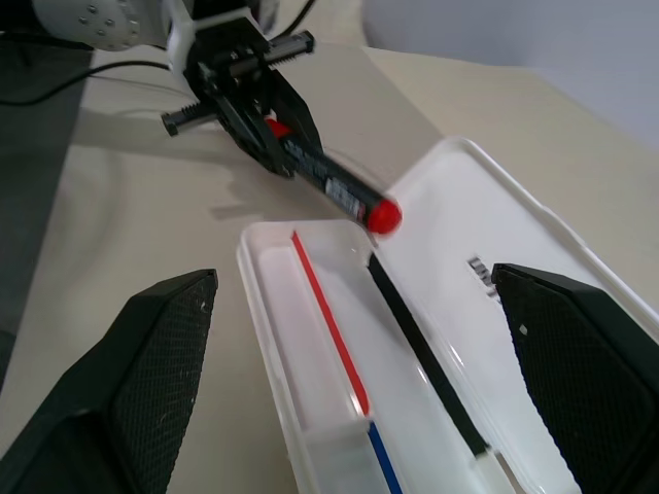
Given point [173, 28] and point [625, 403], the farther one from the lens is point [173, 28].
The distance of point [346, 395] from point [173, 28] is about 24.2cm.
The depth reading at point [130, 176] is 32.6cm.
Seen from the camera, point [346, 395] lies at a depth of 22.4cm.
